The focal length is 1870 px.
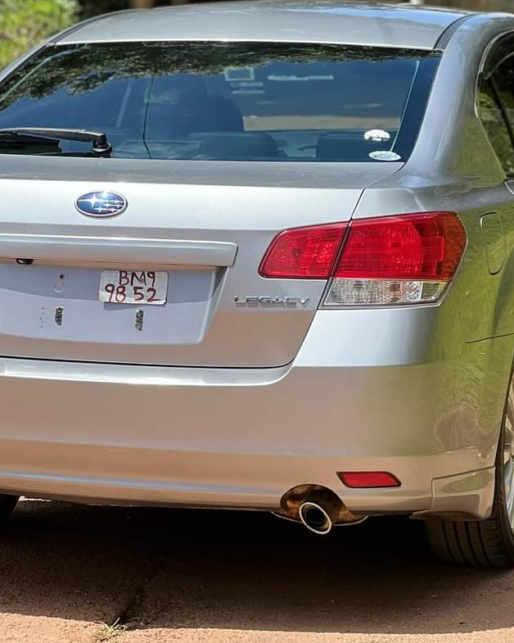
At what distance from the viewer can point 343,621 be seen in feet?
16.5

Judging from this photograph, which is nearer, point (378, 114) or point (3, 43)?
point (378, 114)

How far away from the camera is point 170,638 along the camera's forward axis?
4.84 m

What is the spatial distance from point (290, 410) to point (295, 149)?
84 centimetres

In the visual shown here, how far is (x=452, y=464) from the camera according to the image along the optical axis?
4837 mm

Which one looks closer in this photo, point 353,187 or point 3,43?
point 353,187

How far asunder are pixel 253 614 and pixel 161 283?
38.9 inches

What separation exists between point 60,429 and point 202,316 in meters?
0.48

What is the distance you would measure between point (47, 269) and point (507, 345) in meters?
1.29

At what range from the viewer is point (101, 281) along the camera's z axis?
15.6ft

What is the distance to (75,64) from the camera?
5.72m

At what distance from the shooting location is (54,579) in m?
5.40

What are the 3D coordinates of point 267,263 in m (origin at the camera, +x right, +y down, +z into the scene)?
(0.03, -0.14, 4.63)

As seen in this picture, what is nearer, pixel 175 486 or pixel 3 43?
pixel 175 486

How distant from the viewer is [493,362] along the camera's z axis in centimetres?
503

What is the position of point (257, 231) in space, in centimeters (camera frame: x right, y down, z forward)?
(0, -22, 463)

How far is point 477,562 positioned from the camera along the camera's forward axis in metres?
5.42

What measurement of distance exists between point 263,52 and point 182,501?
1.49 m

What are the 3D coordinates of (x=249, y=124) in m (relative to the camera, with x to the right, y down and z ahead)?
(-0.02, -0.57, 5.43)

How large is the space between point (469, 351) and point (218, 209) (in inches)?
30.3

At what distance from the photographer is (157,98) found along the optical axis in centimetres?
548
